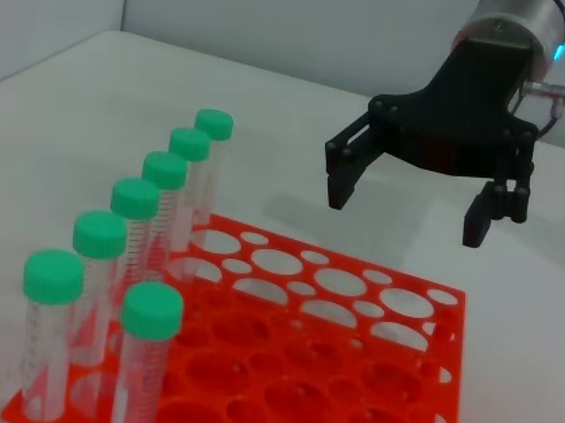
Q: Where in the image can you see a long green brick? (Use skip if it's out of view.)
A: skip
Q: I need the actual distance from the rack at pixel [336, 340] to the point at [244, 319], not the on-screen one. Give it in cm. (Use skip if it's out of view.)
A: 4.6 cm
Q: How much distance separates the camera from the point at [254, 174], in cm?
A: 67.1 cm
